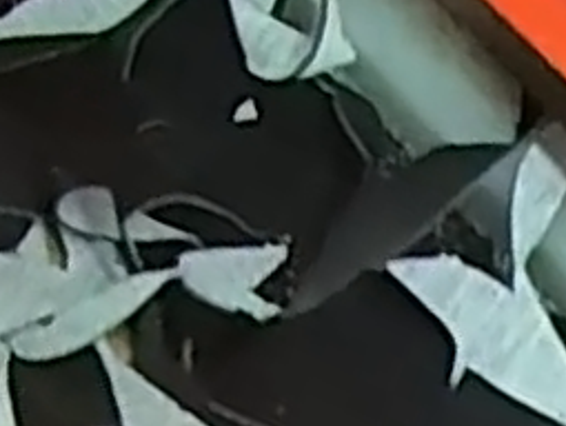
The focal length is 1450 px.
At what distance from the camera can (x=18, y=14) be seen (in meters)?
0.575

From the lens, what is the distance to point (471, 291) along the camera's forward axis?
0.508m

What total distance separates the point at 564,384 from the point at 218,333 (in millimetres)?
120

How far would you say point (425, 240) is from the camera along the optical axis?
541mm

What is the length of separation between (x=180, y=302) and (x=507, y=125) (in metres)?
0.139

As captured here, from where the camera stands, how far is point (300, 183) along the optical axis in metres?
0.573

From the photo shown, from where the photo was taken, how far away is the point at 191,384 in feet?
1.584

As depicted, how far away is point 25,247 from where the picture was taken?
513 mm

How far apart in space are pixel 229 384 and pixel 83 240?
0.085 metres

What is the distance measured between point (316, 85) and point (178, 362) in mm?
140

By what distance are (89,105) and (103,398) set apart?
0.463 feet

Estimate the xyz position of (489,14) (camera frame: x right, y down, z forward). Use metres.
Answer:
(0.072, -0.070, 0.512)

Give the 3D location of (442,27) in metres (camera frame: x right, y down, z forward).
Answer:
(0.060, -0.070, 0.547)

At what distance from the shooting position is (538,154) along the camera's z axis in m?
0.522

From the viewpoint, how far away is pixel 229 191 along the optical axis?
1.872 feet

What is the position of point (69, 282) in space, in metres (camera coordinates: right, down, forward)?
(-0.074, 0.024, 0.503)

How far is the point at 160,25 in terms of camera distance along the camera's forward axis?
58.7 centimetres

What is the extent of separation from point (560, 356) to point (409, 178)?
84 millimetres
